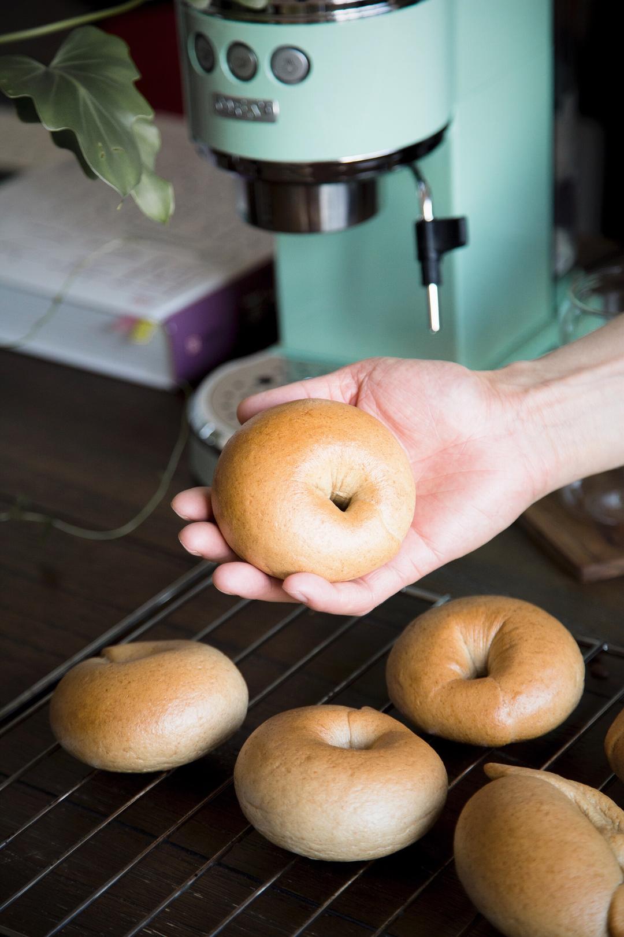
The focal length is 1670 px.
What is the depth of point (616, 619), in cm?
102.2
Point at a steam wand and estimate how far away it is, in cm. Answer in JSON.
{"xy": [434, 244], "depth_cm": 104.9}
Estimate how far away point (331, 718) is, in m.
0.868
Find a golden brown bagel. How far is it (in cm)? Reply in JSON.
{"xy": [338, 782], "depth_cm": 82.5}
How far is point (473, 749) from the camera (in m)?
0.902
